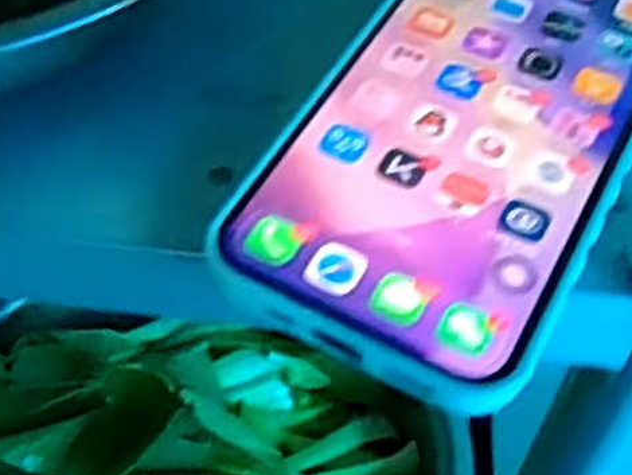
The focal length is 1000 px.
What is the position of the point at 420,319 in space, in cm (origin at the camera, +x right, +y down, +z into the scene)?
(2.1, 1.7, 20.6)

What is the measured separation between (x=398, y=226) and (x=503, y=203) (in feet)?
0.08

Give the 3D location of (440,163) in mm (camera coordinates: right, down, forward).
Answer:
(29, -17, 231)

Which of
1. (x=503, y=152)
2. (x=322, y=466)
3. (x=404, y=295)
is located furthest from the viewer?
(x=322, y=466)

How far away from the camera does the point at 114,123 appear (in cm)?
25.2

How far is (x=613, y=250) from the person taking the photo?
0.23 m

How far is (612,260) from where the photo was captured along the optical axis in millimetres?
225

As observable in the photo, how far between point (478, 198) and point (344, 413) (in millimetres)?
350

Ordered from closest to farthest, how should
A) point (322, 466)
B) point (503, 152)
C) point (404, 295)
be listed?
point (404, 295)
point (503, 152)
point (322, 466)

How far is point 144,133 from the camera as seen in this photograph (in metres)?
0.26

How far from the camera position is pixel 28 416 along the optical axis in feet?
1.64

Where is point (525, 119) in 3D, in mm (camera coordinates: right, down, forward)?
(50, -28, 241)

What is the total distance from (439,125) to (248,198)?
50mm

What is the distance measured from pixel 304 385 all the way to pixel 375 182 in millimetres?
347

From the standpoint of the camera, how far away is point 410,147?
0.23 meters

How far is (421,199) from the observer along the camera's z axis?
22.5 cm

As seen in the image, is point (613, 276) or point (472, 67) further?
point (472, 67)

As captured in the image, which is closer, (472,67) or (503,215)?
(503,215)

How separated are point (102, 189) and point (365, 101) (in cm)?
7.1

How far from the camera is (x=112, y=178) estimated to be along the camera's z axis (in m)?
0.26

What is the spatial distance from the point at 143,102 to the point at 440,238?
8.5cm

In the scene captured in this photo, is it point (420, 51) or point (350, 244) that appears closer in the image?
point (350, 244)

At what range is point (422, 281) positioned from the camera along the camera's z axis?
0.692 feet
